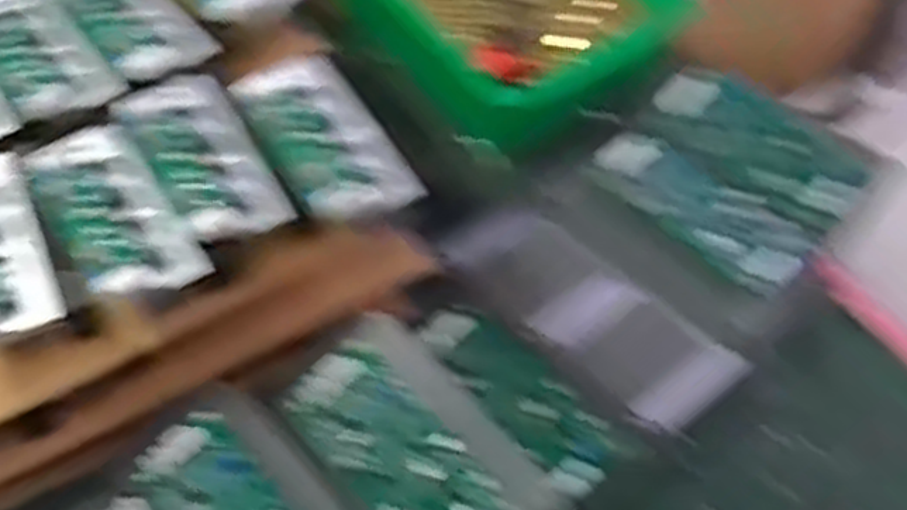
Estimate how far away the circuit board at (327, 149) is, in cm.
64.2
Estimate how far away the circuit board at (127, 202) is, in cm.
62.1
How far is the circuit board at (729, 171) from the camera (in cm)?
76.3
